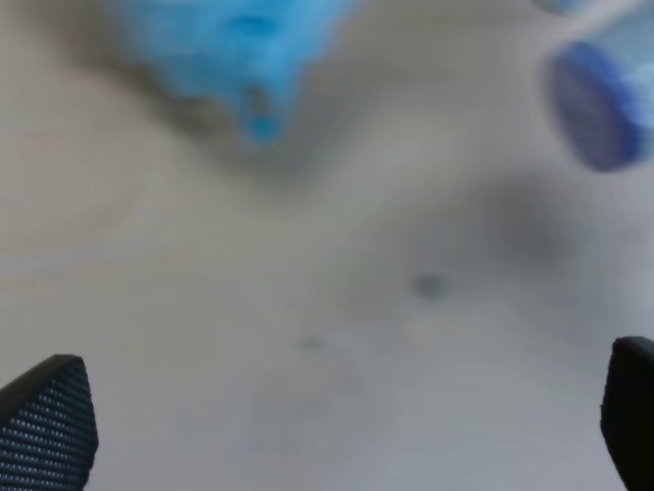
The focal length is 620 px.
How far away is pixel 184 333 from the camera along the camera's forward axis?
0.347 meters

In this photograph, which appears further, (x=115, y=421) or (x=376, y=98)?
(x=376, y=98)

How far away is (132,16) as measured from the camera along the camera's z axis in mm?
317

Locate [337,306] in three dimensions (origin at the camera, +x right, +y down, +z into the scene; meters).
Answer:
(0.005, 0.037, 0.389)

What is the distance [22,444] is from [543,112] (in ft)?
1.598

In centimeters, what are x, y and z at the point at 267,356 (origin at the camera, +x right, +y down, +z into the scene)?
(-3.6, 6.4, 36.2)

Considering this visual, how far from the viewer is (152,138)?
14.67 inches

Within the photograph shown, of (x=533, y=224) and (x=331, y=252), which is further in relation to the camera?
(x=533, y=224)

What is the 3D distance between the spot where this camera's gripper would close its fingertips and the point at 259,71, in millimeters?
238

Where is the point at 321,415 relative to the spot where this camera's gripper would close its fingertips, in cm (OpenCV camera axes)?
(-0.9, 7.1, 24.5)

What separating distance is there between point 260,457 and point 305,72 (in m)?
0.252

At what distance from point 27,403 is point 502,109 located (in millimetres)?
453

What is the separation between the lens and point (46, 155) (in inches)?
13.61

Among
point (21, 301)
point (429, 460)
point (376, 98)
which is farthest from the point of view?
point (376, 98)

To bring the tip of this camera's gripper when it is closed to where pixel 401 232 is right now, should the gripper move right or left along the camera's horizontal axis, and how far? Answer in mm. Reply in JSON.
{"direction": "right", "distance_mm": 45}

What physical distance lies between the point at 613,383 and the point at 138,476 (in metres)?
0.265

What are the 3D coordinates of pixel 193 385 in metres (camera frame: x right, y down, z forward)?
(-0.074, 0.075, 0.341)

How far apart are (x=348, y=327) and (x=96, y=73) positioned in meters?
0.214

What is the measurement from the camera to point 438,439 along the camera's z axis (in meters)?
0.391

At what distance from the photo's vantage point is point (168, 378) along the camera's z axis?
336mm

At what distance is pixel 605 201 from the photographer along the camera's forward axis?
1.664 feet

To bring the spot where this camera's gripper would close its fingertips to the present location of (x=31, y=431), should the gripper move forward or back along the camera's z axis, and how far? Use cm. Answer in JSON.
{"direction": "back", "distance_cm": 2.3}

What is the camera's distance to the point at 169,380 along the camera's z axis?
1.104 ft

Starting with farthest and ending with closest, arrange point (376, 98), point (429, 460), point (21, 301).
point (376, 98)
point (429, 460)
point (21, 301)

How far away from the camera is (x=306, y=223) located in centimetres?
39.7

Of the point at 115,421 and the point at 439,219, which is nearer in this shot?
the point at 115,421

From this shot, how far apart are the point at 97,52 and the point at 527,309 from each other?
33.0cm
